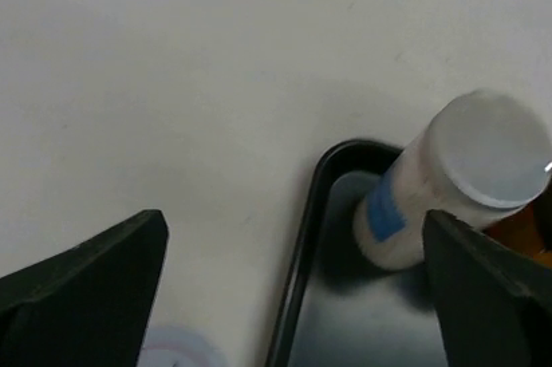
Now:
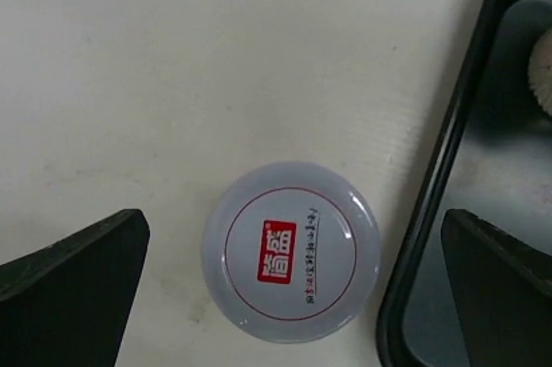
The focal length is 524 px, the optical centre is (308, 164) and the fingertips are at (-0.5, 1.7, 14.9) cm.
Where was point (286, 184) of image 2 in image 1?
[154, 344]
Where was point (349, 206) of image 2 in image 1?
[203, 360]
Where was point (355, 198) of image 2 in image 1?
[208, 350]
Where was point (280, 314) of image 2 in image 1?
out of view
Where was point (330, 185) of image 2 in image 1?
[189, 343]
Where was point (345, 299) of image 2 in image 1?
out of view
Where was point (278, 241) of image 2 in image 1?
out of view
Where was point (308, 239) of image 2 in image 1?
out of view
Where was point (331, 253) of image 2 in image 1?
out of view
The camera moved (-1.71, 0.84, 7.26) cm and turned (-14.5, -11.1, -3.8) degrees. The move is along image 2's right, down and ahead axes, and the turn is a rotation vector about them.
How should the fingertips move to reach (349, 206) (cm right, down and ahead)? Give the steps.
Same point in image 1: (203, 360)
Lens distortion: small
Corrected for the turn = (203, 360) rotated by (14.5, 11.1, 3.8) degrees = (302, 213)
Parallax in x = 302 - 349 = -47 px
Pixels from centre = 302 - 308 = -6 px
Depth = (focal length · move right - pixels from centre · move ahead) / parallax = (524 · (-1.71) - (-6) · 7.26) / (-47) = (-896.04 - (-43.56)) / (-47) = -852.48 / (-47) = 18.1 cm
Right of the camera = (x - centre x) · depth / focal length = (349 - 308) · 18.1 / 524 = 1.4 cm
Down from the camera = (y - centre y) · depth / focal length = (206 - 164) · 18.1 / 524 = 1.5 cm
Offset = (right, down, depth) - fingertips = (1.4, 1.5, 18.1) - (-0.5, 1.7, 14.9) = (1.9, -0.2, 3.2) cm
Between the fingers? no
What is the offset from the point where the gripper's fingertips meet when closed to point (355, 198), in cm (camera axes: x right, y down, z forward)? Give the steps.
Same point in image 1: (208, 350)
Lens distortion: small
Corrected for the turn = (208, 350) rotated by (14.5, 11.1, 3.8) degrees = (307, 205)
Parallax in x = 307 - 355 = -48 px
Pixels from centre = 307 - 308 = -1 px
Depth = (focal length · move right - pixels from centre · move ahead) / parallax = (524 · (-1.71) - (-1) · 7.26) / (-48) = (-896.04 - (-7.26)) / (-48) = -888.78 / (-48) = 18.5 cm
Right of the camera = (x - centre x) · depth / focal length = (355 - 308) · 18.5 / 524 = 1.7 cm
Down from the camera = (y - centre y) · depth / focal length = (198 - 164) · 18.5 / 524 = 1.2 cm
Offset = (right, down, depth) - fingertips = (1.7, 1.2, 18.5) - (-0.5, 1.7, 14.9) = (2.2, -0.5, 3.6) cm
Between the fingers? no
